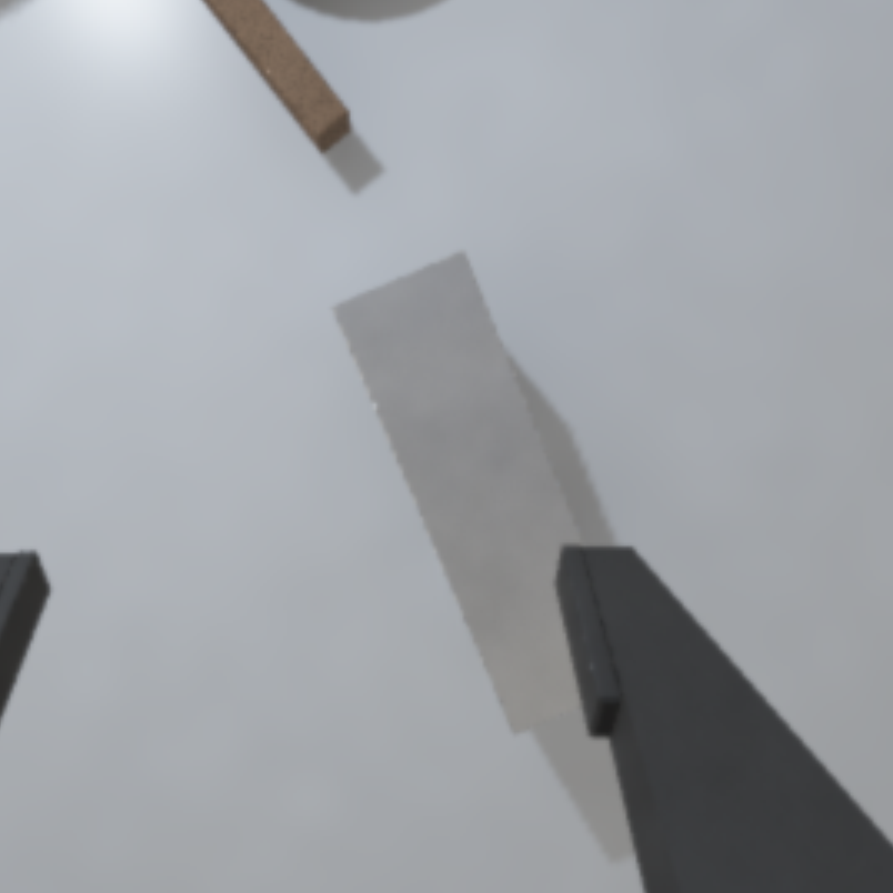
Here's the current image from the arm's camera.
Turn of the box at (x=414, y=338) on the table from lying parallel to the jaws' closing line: 68 degrees
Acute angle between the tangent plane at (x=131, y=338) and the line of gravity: 90 degrees
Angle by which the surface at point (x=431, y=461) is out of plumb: 90 degrees
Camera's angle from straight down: 7 degrees
